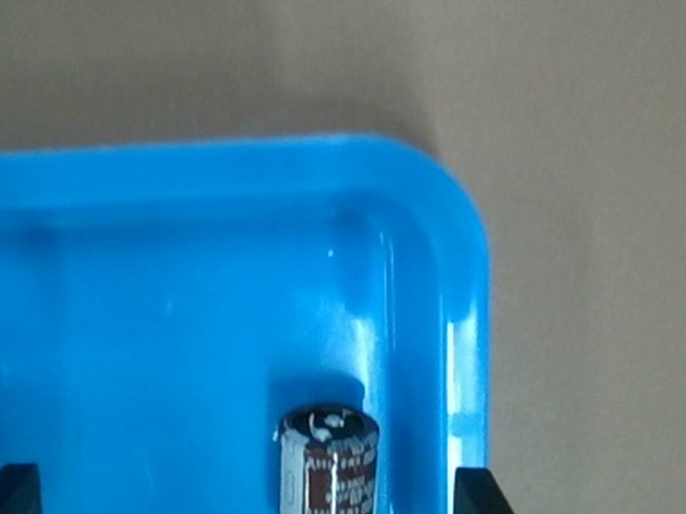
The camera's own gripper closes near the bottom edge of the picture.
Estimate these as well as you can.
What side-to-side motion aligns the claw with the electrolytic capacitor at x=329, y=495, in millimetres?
Right 21mm.
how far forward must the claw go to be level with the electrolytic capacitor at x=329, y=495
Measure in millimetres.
About 30mm.
